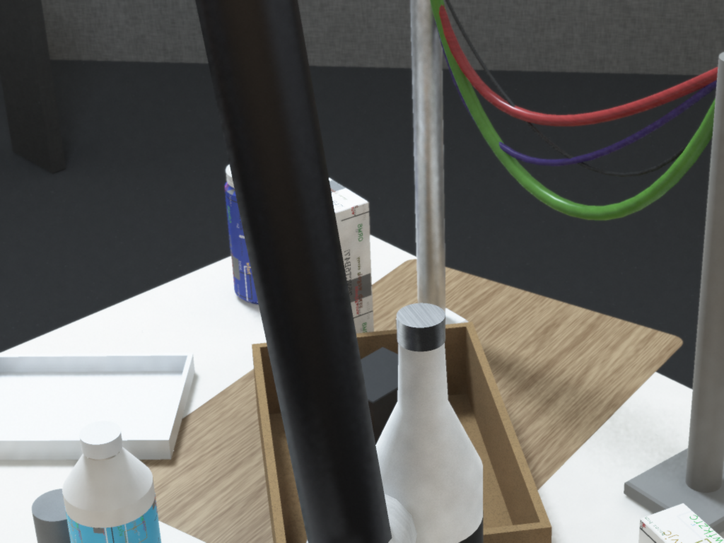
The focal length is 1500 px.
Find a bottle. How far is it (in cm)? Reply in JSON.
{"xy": [109, 491], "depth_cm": 108.1}
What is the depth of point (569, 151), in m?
3.737
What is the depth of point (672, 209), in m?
3.432
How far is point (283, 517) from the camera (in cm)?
122.7
